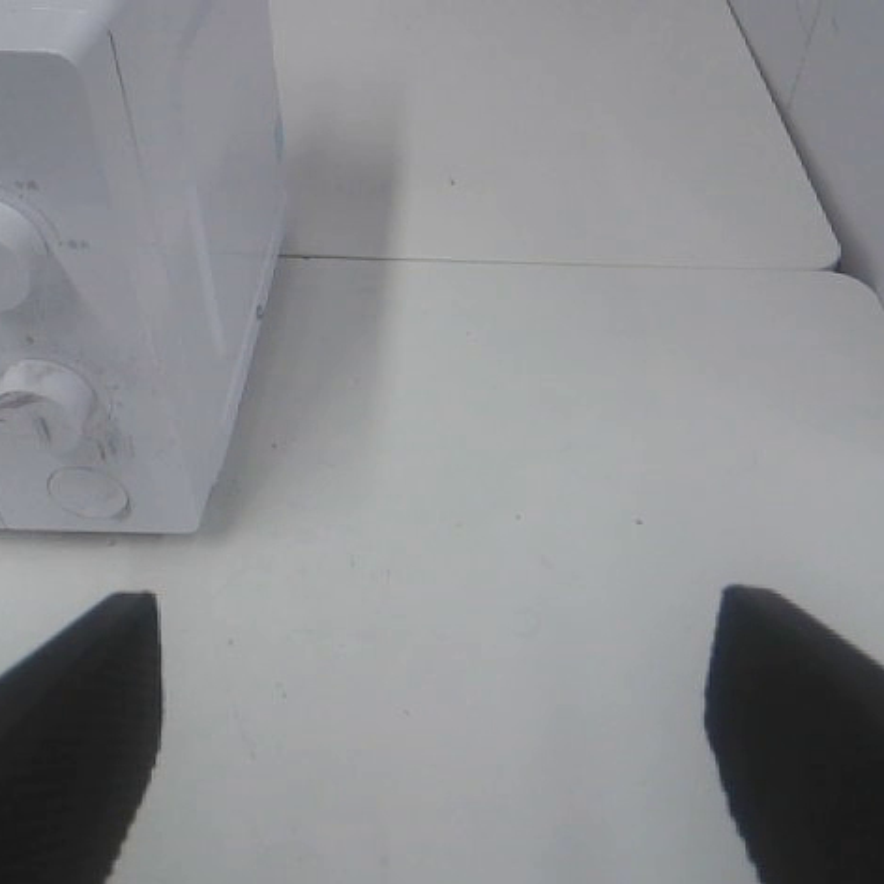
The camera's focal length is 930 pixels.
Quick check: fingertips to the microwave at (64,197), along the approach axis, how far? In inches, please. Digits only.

8.8

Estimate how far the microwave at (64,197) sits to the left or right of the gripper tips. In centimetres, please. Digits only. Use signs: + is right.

-12.1

